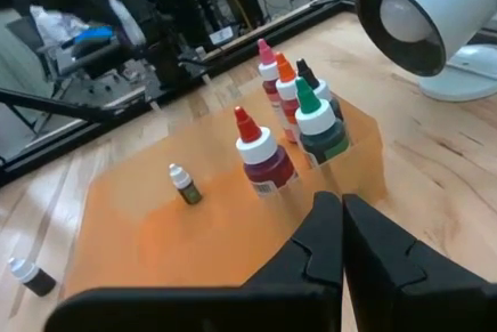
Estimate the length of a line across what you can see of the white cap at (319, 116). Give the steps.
Real span ≈ 2.6 cm
Edge pixels: (298, 125), (332, 111)
Span in pixels = √((332 - 298)² + (125 - 111)²) = 37 px
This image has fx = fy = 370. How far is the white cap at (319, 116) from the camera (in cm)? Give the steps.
Depth = focal length · real span / span in pixels = 370 · 2.6 / 37 = 26.0 cm
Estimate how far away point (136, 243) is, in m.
0.379
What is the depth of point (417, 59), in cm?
36.2
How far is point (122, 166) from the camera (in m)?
0.390
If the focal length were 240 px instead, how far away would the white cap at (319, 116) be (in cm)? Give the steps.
Depth = focal length · real span / span in pixels = 240 · 2.6 / 37 = 16.9 cm
